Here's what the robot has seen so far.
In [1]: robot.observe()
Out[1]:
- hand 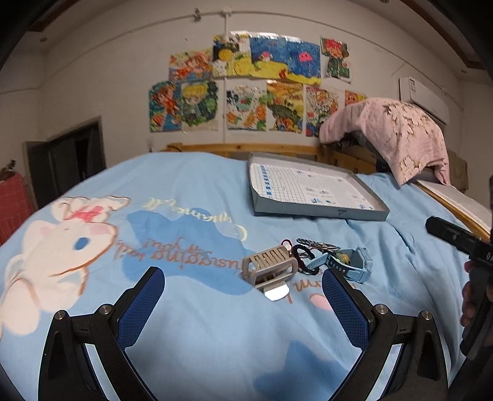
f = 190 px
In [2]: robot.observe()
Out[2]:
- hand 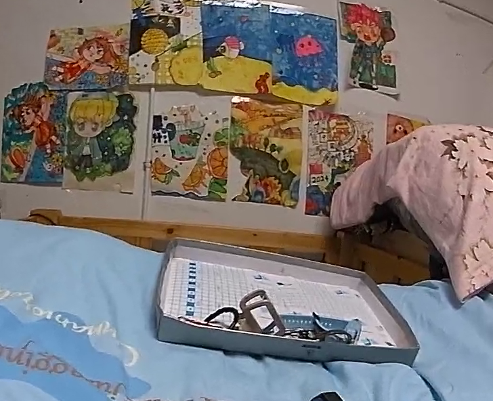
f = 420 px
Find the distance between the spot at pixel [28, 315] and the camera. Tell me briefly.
Its depth is about 14.3 inches.
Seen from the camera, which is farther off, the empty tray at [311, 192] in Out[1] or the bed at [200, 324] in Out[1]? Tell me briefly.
The empty tray is further away.
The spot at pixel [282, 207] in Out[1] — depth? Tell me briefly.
Approximately 13.6 inches.
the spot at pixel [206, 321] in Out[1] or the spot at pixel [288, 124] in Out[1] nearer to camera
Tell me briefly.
It looks like the spot at pixel [206, 321] in Out[1] is nearer.
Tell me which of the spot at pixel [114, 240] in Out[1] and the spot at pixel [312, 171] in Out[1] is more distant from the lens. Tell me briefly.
The spot at pixel [312, 171] in Out[1], it's more distant.
